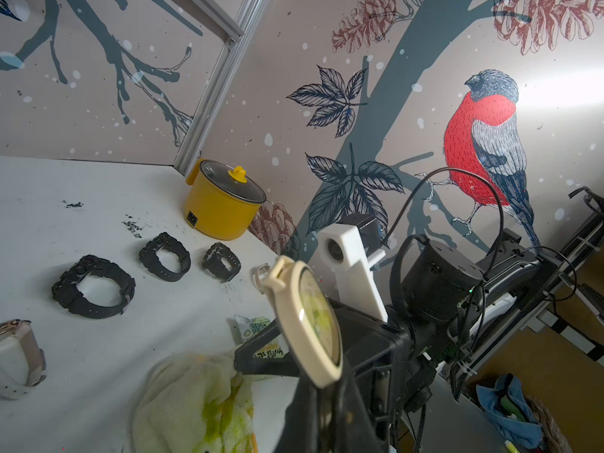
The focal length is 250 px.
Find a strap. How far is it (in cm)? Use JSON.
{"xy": [165, 242], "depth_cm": 44.4}
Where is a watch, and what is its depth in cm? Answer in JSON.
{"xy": [92, 265], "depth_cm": 32.7}
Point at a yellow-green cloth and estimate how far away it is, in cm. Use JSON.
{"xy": [193, 416], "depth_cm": 25.6}
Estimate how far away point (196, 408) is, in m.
0.260
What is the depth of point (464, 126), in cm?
60.6
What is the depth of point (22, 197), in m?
0.399
